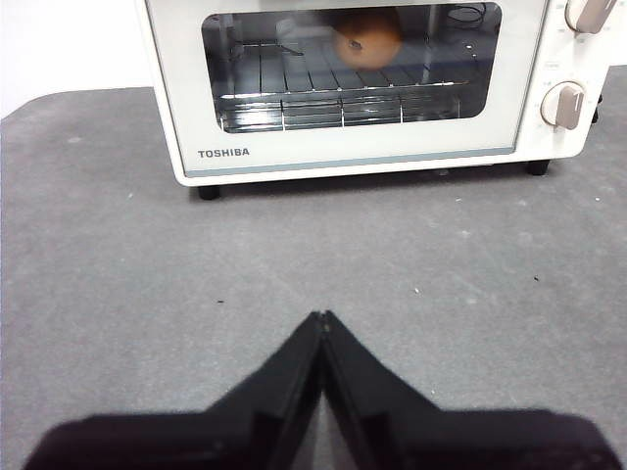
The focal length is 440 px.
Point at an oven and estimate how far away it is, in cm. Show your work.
Pixel: (270, 98)
Edges: (156, 93), (600, 93)
Size in pixels = 600 - 156 = 444 px
Actual size: about 35.6 cm
Depth = focal length * actual size / size in pixels = 440 * 35.6 / 444 = 35.3 cm
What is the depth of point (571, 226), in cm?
35.9
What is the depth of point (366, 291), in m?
0.304
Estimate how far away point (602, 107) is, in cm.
57.9
